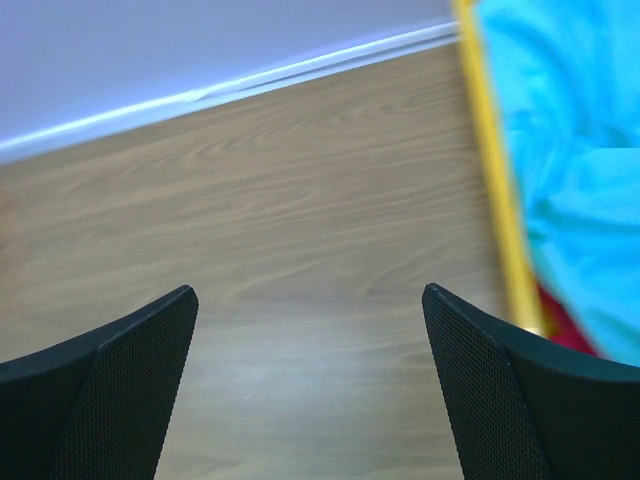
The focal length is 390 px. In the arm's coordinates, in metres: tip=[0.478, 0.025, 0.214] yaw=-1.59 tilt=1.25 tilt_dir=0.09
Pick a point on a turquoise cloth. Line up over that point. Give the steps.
Turquoise cloth: pixel (563, 57)
Going straight down, the gripper lands at: (391, 344)
Error right in the image ≈ 0.153 m
Error up in the image ≈ 0.191 m
Image right, in the arm's axes = (cos(yaw), sin(yaw)) = (cos(-1.59), sin(-1.59)) = (-0.019, -1.000)
Image up, in the arm's axes = (-sin(yaw), cos(yaw)) = (1.000, -0.019)
Move = error right × image right + error up × image up = 0.153 × (-0.019, -1.000) + 0.191 × (1.000, -0.019) = (0.188, -0.157) m
New position = tip + move = (0.478, 0.025) + (0.188, -0.157) = (0.666, -0.132) m
Length of the move = √(0.188² + (-0.157)²) = 0.245 m
Lined up before moving (within 0.02 m)? 0.245 ≥ 0.02, so no
